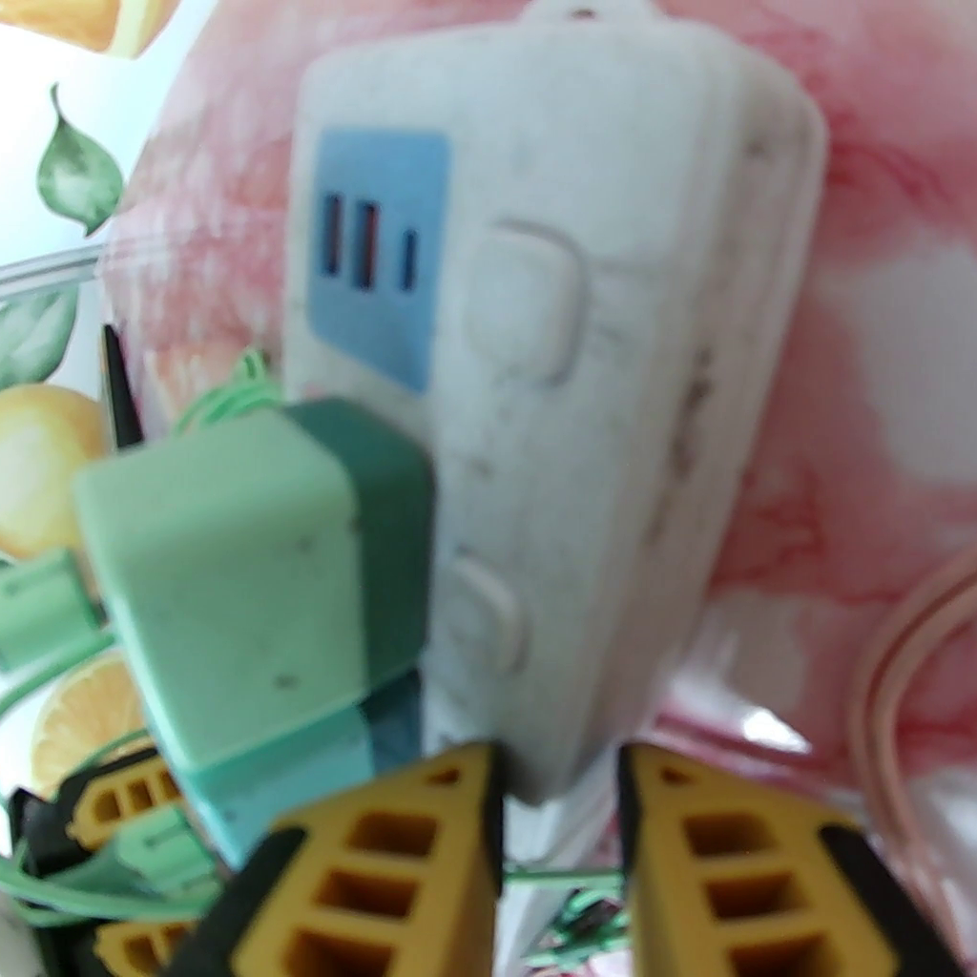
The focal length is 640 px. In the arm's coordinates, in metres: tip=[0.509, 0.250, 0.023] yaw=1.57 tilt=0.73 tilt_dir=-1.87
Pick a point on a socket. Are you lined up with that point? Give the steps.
Socket: at (604, 286)
Where the gripper would land if lowered straight down: (579, 781)
Gap right in the image ≈ 0.010 m
Gap up in the image ≈ 0.072 m
Image right, in the arm's axes = (cos(yaw), sin(yaw)) = (cos(1.57), sin(1.57)) = (0.001, 1.000)
Image up, in the arm's axes = (-sin(yaw), cos(yaw)) = (-1.000, 0.001)
Move = gap right * image right + gap up * image up = 0.010 * (0.001, 1.000) + 0.072 * (-1.000, 0.001) = (-0.072, 0.010) m
New position = tip + move = (0.509, 0.250) + (-0.072, 0.010) = (0.437, 0.260) m
Length of the move = sqrt((-0.072)^2 + 0.010^2) = 0.073 m
Lined up (within 0.02 m)? 0.073 >= 0.02, so no
